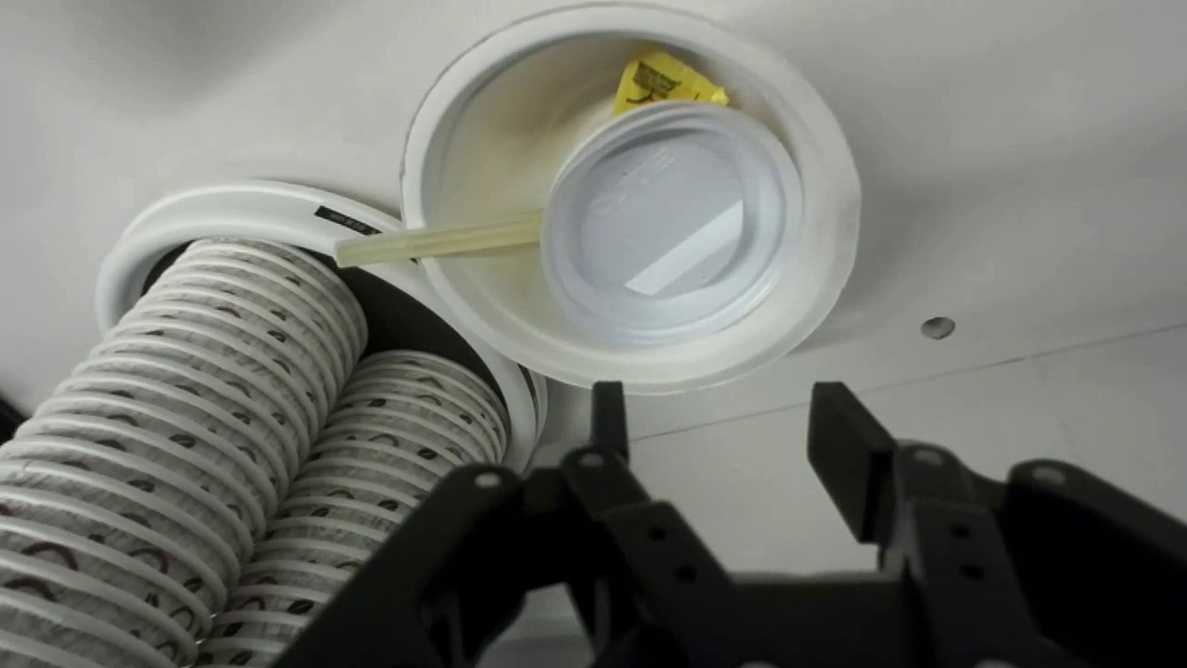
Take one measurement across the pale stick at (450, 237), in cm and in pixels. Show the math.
Real size: about 7.3 cm
Edges: (335, 253), (539, 226)
Size in the image = sqrt((539 - 335)^2 + (253 - 226)^2) = 206 px
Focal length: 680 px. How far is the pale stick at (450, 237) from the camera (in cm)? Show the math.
Distance = focal length * real size / size in the image = 680 * 7.3 / 206 = 24.1 cm
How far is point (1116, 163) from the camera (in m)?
0.244
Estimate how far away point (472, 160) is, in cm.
24.9
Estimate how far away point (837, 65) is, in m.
0.234
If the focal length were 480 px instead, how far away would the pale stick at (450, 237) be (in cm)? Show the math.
Distance = focal length * real size / size in the image = 480 * 7.3 / 206 = 17.0 cm
